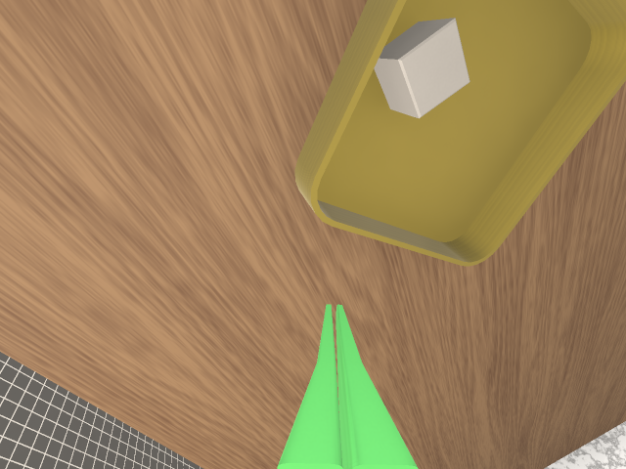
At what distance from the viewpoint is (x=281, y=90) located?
0.389 feet

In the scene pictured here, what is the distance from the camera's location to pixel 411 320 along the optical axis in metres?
0.215

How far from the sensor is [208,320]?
0.162 meters

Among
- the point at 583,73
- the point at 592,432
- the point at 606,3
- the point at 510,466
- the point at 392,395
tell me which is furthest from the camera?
the point at 592,432

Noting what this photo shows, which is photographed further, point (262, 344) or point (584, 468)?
point (584, 468)

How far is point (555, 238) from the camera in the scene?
0.218 metres

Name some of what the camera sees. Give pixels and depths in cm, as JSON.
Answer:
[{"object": "cube", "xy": [423, 66], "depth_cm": 10.5}, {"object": "tray", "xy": [472, 137], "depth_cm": 15.2}]

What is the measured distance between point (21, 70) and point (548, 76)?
20.6cm

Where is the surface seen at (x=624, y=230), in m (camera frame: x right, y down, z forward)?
(0.236, -0.003, 0.239)

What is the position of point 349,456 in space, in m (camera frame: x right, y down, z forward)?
(0.009, 0.056, 0.080)

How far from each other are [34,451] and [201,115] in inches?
21.03

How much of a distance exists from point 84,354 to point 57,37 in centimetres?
13.2

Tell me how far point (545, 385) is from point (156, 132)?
441mm

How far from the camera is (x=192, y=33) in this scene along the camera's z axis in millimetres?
102

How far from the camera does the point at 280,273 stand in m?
0.161

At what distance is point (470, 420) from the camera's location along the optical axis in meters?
0.334

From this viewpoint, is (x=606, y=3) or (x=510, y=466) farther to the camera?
(x=510, y=466)

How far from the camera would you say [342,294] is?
0.182 m
